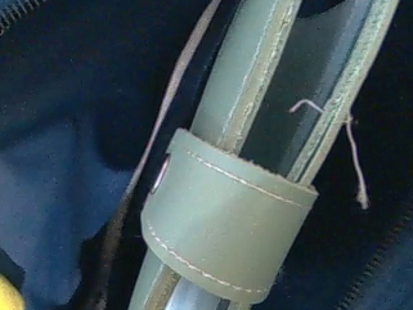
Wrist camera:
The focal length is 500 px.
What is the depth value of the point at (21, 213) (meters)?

Roughly 0.152 meters from the viewpoint.

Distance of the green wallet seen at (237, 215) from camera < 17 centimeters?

Yep.

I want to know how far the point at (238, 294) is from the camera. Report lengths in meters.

0.085 meters from the camera.

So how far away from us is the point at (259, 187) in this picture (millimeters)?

82 millimeters, roughly.

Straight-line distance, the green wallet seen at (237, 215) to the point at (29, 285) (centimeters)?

Just about 10.2 centimeters.

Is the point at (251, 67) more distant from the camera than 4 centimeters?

Yep.

